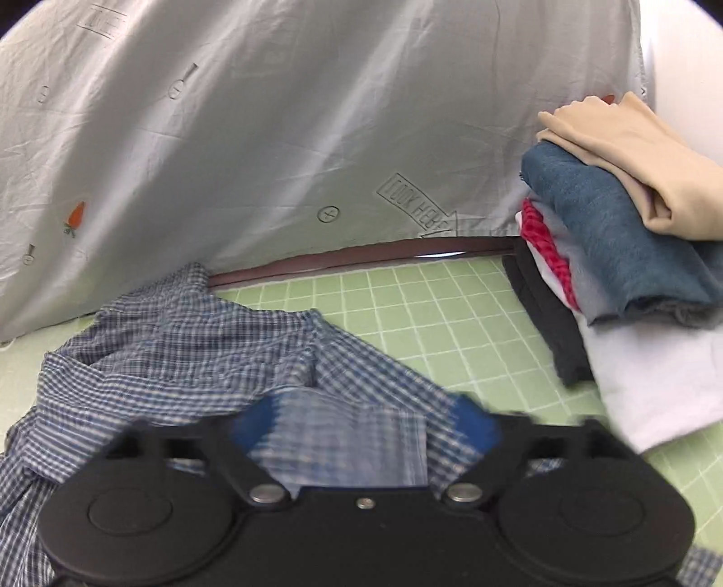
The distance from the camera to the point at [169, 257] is 428 mm.
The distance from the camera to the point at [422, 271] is 471 mm.
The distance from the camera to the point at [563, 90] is 309 mm.
